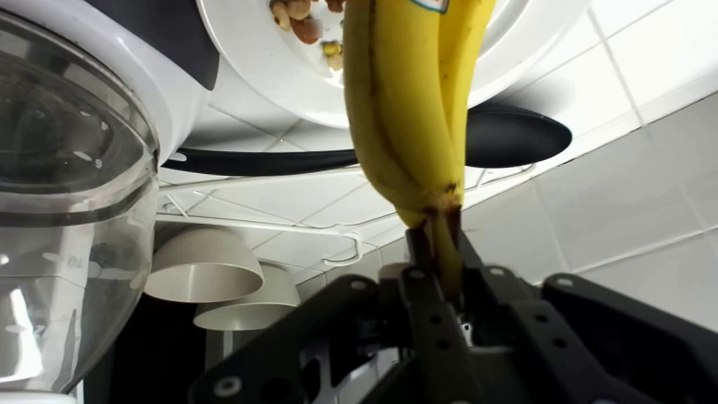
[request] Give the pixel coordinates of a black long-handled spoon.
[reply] (519, 137)
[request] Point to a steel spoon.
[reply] Can't see any steel spoon.
